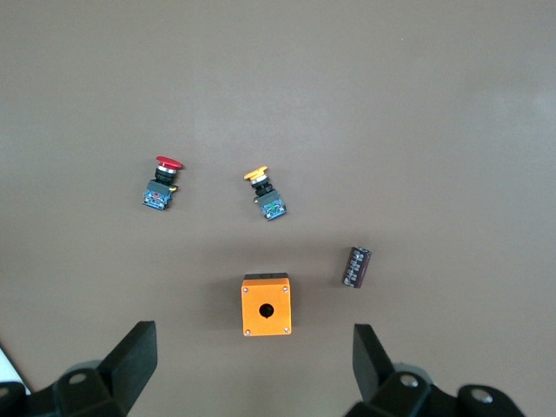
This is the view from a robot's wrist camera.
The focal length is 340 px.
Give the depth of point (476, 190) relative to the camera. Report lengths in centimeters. 55
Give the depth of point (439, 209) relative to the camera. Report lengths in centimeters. 55
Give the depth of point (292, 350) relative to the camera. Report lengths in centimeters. 57
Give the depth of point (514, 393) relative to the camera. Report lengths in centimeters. 59
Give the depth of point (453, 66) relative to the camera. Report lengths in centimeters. 53
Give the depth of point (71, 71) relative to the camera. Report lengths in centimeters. 51
